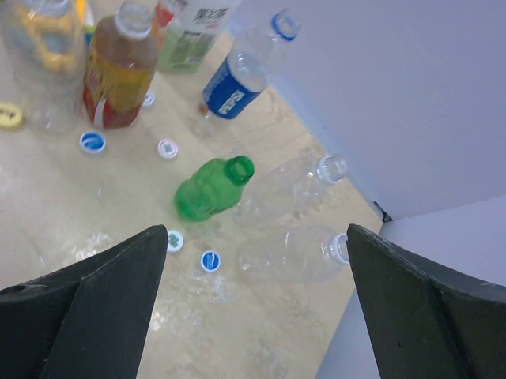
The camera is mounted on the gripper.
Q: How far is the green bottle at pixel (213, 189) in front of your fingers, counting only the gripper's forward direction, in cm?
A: Close to 14.6 cm.
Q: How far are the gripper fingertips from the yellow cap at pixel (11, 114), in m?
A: 0.364 m.
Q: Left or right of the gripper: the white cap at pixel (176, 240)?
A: It's left for the white cap at pixel (176, 240).
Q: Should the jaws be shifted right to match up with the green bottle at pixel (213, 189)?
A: no
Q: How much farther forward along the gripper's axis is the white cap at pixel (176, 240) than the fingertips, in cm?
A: Close to 13.6 cm.
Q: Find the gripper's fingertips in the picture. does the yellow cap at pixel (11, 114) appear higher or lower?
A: The yellow cap at pixel (11, 114) is higher in the picture.
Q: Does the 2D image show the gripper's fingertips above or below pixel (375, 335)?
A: The gripper's fingertips appear above pixel (375, 335) in the 2D image.
